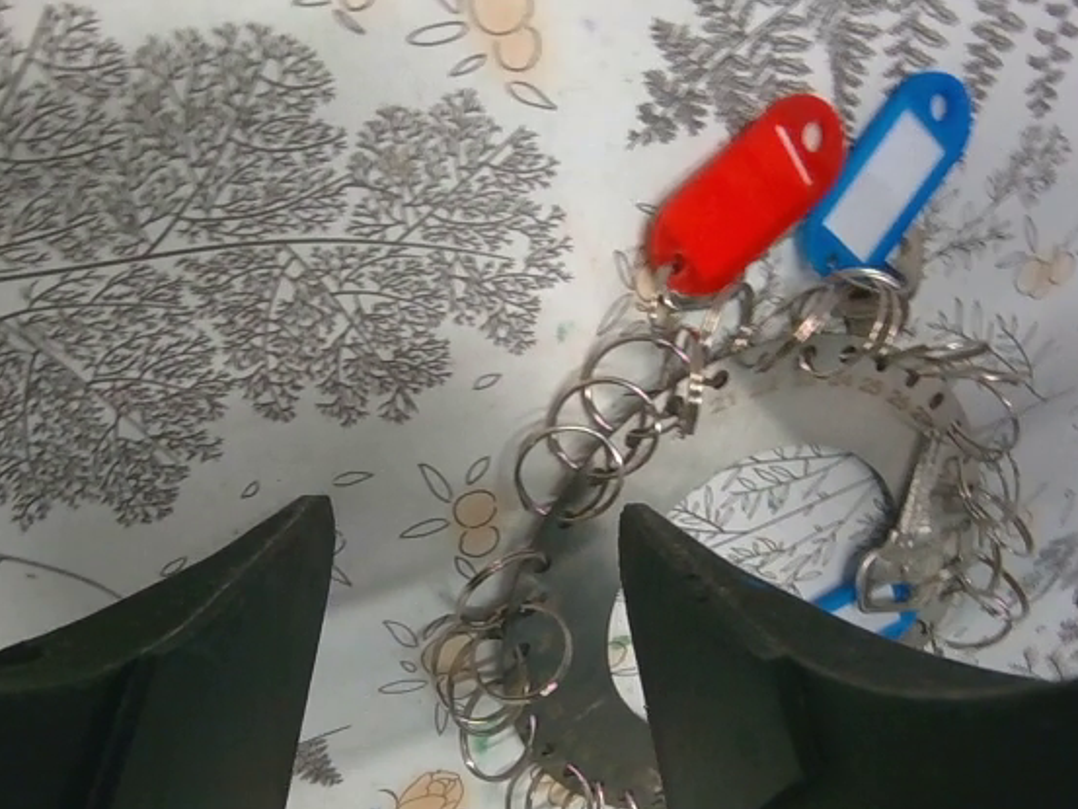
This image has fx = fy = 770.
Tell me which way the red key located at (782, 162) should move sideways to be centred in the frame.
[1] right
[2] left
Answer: 2
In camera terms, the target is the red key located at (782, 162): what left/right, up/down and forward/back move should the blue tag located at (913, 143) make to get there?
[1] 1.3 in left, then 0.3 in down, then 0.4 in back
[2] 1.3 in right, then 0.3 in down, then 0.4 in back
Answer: 1
